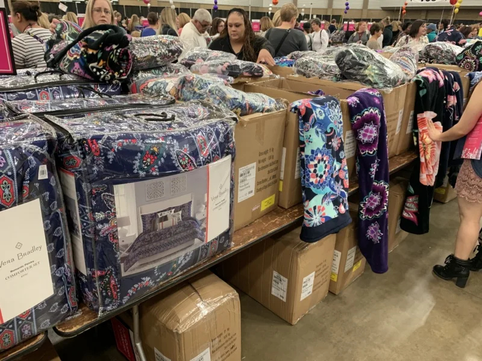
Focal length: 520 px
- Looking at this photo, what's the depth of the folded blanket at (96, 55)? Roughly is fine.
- 2.2 metres from the camera.
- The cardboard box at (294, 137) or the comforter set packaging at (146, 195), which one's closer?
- I'd say the comforter set packaging.
